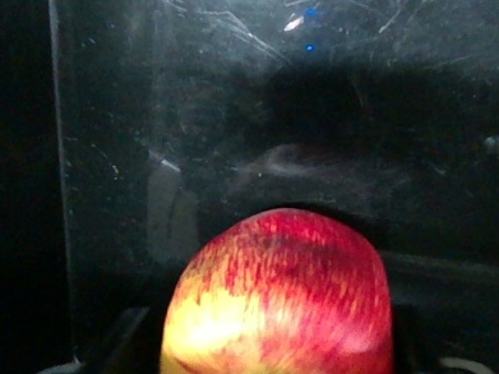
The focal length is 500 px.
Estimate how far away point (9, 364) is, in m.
0.17
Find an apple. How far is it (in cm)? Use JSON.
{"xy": [277, 331], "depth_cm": 11.3}
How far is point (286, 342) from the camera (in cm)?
11.2
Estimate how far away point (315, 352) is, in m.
0.11
